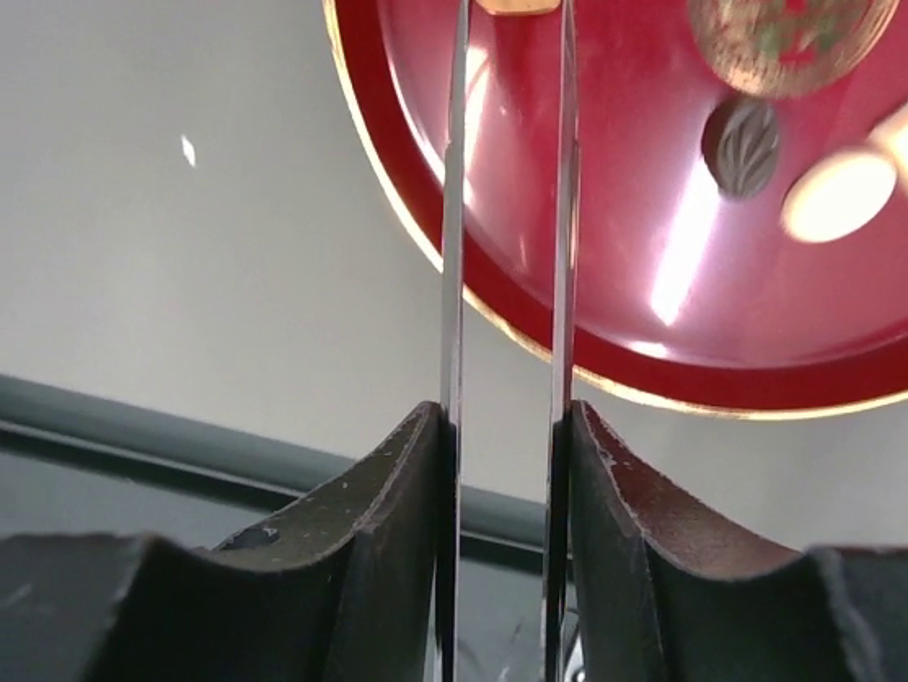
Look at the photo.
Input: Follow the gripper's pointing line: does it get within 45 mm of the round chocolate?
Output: no
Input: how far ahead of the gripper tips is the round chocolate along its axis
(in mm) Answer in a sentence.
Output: The fingertips would come level with the round chocolate after a forward move of 107 mm.
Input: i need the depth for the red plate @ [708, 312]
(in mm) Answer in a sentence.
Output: The red plate is at a depth of 254 mm.
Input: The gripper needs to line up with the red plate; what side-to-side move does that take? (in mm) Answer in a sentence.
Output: In the left-right direction, the red plate is displaced from the claw by 78 mm to the right.
